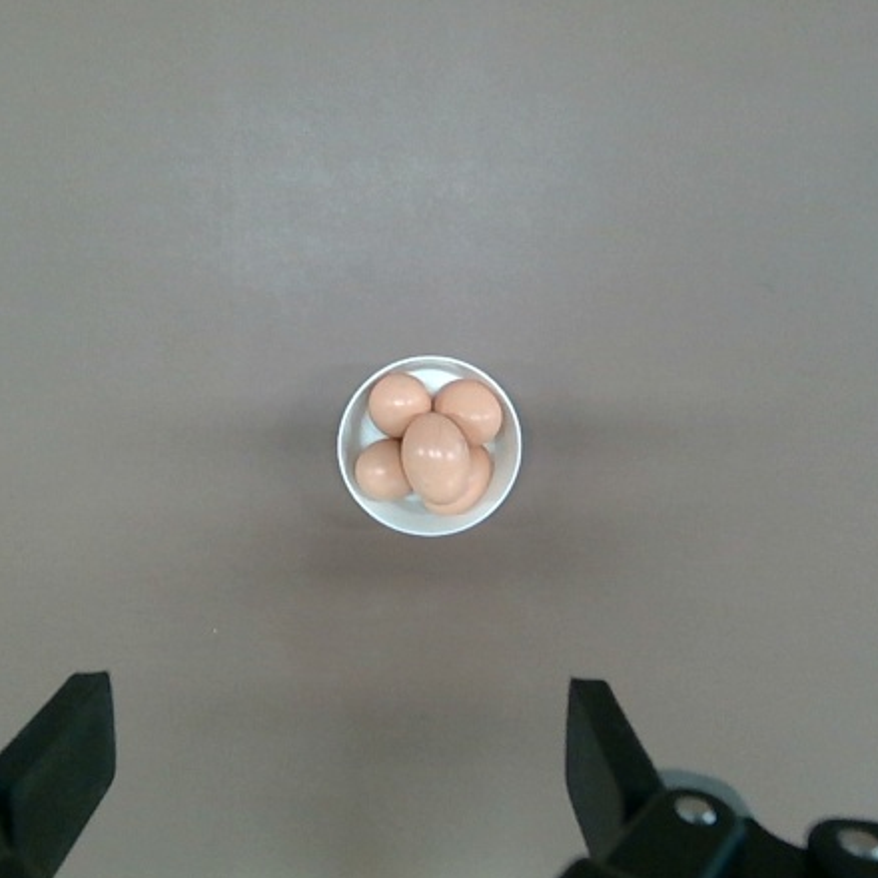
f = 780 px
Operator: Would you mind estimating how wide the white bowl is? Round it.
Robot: 5 inches
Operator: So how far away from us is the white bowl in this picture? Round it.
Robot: 20 inches
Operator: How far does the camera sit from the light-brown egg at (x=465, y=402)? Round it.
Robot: 20 inches
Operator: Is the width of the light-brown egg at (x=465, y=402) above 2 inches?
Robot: No
